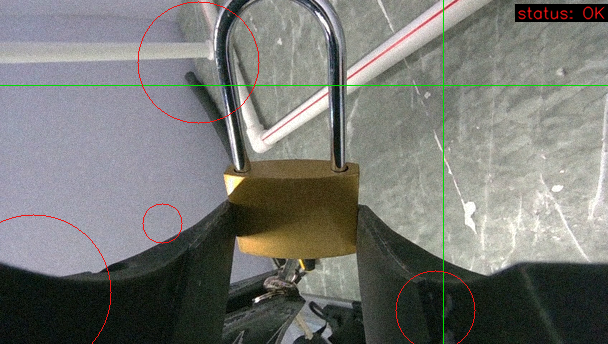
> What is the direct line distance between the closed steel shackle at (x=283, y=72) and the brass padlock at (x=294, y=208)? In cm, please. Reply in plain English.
Measured in 3D, the distance from the closed steel shackle at (x=283, y=72) to the brass padlock at (x=294, y=208) is 39.8 cm.
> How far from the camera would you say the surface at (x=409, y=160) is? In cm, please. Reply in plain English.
Looking through the camera, the surface at (x=409, y=160) is about 36.3 cm away.
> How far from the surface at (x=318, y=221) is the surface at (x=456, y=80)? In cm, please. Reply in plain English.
Measured point to point, the surface at (x=456, y=80) and the surface at (x=318, y=221) are 23.7 cm apart.
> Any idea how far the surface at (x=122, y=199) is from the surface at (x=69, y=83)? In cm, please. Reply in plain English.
The straight-line distance between the surface at (x=122, y=199) and the surface at (x=69, y=83) is 25.5 cm.
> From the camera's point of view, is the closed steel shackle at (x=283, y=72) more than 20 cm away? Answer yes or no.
Yes
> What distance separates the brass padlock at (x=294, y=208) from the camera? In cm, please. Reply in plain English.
The photo places the brass padlock at (x=294, y=208) at a depth of 13.5 cm.
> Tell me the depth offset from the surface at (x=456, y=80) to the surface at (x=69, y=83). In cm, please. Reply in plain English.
The offset in depth of the surface at (x=69, y=83) relative to the surface at (x=456, y=80) is 31.7 cm.
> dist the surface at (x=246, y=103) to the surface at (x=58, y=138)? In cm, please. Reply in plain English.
Between the surface at (x=246, y=103) and the surface at (x=58, y=138), the distance is 36.7 cm.
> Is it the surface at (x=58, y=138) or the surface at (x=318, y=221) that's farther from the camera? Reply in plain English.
Of the surface at (x=58, y=138) and the surface at (x=318, y=221), the one farther from the camera is the surface at (x=58, y=138).
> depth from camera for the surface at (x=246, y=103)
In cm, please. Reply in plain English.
In camera coordinates, the surface at (x=246, y=103) has a depth of 56.8 cm.
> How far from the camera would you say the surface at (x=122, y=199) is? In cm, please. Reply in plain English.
The distance from the camera to the surface at (x=122, y=199) is 62.0 cm.
